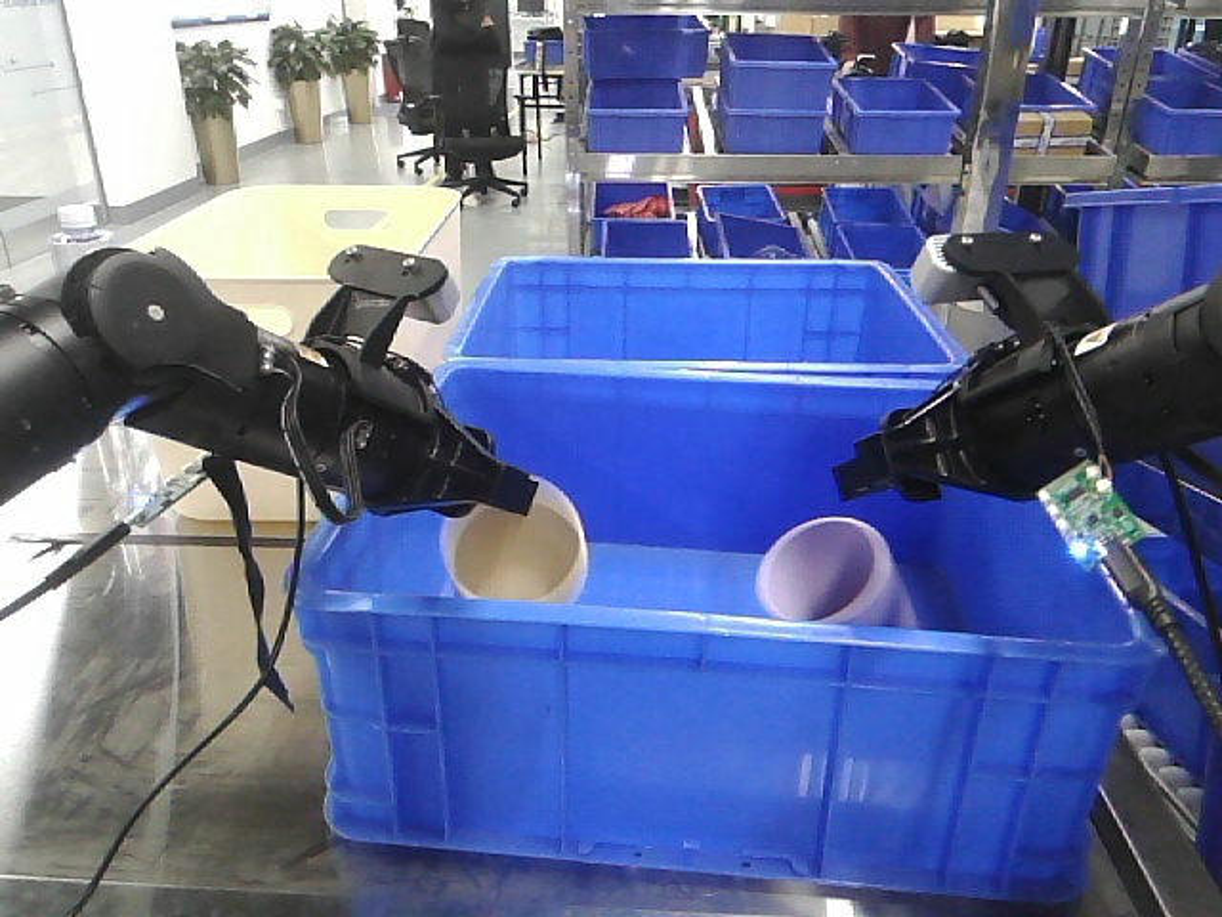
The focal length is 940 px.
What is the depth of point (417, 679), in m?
0.486
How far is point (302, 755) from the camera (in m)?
0.600
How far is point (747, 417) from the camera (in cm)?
72.8
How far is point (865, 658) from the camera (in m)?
0.451
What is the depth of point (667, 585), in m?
0.748
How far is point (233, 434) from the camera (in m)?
0.378
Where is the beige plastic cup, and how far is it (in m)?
(516, 556), 0.601 m
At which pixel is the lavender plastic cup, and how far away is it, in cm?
(812, 564), 60.6 cm
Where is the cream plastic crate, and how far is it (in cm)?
(270, 247), 108.3 cm
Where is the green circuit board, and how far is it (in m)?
(1083, 509), 0.366 m
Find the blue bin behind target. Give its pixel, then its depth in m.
(526, 308), 1.053 m
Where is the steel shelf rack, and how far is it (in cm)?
(1011, 37), 91.2 cm
